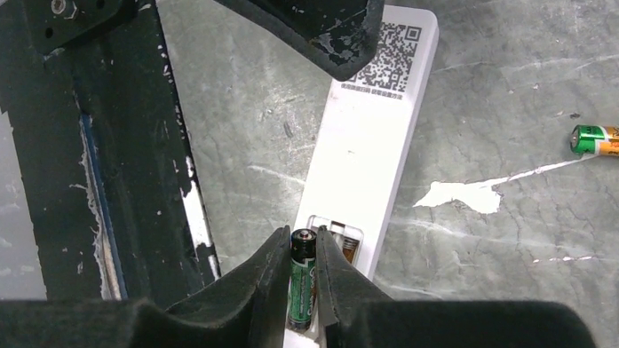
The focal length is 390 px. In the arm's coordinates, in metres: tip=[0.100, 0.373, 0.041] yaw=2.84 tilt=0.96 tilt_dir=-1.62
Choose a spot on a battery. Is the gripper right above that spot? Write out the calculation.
Battery: pixel (599, 140)
Going straight down, the gripper lands at: (326, 233)
Gap right in the image ≈ 0.105 m
Gap up in the image ≈ 0.035 m
Image right, in the arm's axes = (cos(yaw), sin(yaw)) = (cos(2.84), sin(2.84)) = (-0.955, 0.297)
Image up, in the arm's axes = (-sin(yaw), cos(yaw)) = (-0.297, -0.955)
Move = gap right · image right + gap up · image up = 0.105 · (-0.955, 0.297) + 0.035 · (-0.297, -0.955) = (-0.111, -0.002) m
New position = tip + move = (0.100, 0.373) + (-0.111, -0.002) = (-0.011, 0.371) m
Length of the move = √((-0.111)² + (-0.002)²) = 0.111 m
Lined up (within 0.02 m)? 0.111 ≥ 0.02, so no
